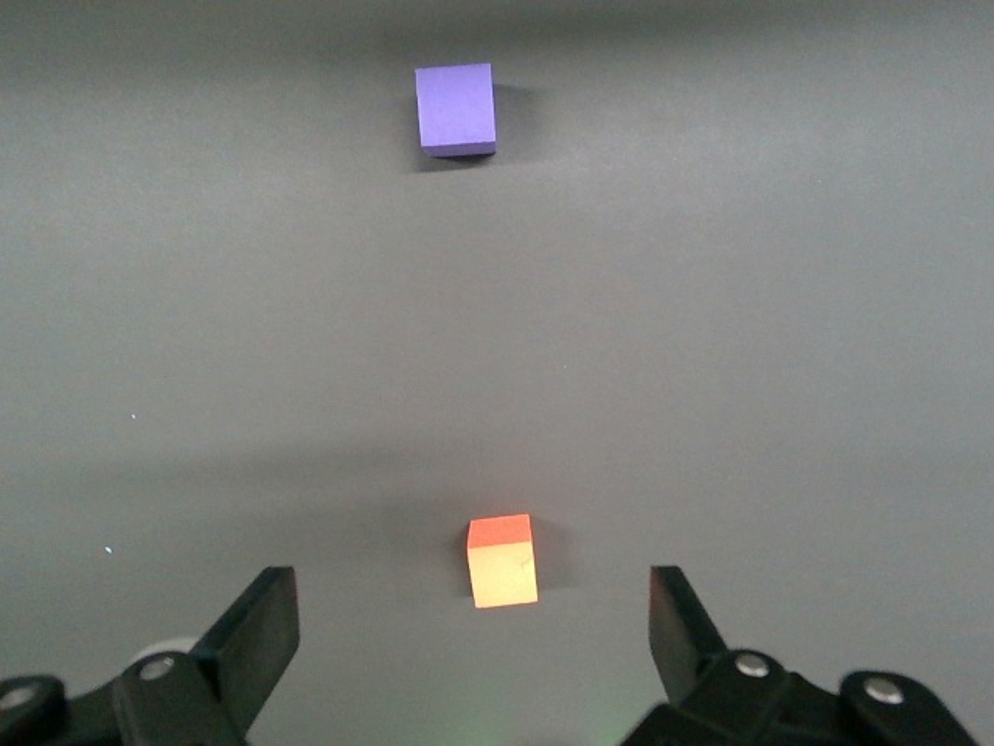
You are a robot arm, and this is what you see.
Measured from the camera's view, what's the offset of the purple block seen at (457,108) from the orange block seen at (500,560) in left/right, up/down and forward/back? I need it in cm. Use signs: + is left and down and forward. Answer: [3.5, -38.8, -7.9]
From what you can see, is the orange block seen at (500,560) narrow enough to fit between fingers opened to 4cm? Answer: No
